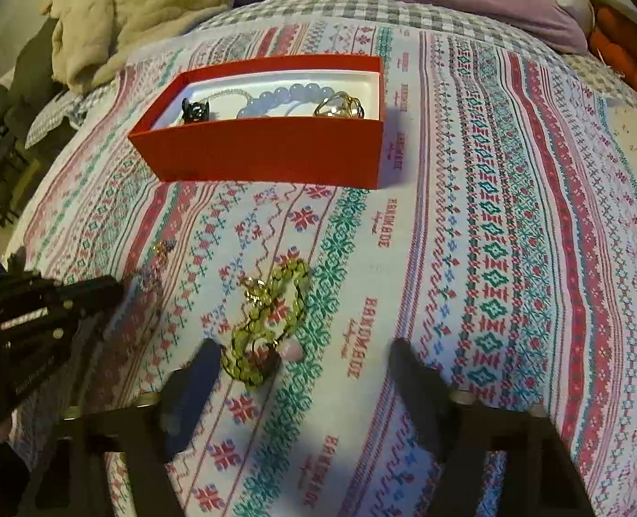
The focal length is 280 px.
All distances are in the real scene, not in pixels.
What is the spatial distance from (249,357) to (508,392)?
157mm

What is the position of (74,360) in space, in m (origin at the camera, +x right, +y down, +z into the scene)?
(-0.205, 0.084, 0.156)

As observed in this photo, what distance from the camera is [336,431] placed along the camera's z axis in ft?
0.420

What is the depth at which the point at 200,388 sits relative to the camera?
0.083 meters

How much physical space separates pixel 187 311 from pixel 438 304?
0.161 metres

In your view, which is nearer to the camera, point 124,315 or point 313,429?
point 313,429

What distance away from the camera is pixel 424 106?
0.771 ft

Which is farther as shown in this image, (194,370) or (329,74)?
(329,74)

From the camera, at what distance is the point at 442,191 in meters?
0.190

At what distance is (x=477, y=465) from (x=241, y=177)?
0.227 meters

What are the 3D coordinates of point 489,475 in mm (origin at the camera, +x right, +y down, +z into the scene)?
(98, 120, 98)

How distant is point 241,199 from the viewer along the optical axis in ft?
0.679

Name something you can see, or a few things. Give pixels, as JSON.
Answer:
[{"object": "beige blanket", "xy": [133, 12]}, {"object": "pale blue bead bracelet", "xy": [286, 99]}, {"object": "green bead bracelet", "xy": [270, 322]}]

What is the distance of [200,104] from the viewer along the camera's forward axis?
0.196 metres

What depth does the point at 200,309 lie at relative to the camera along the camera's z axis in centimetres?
17.2

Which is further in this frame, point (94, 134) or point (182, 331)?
point (94, 134)

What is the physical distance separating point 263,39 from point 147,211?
30.8 centimetres

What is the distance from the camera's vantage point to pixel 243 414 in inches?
5.45
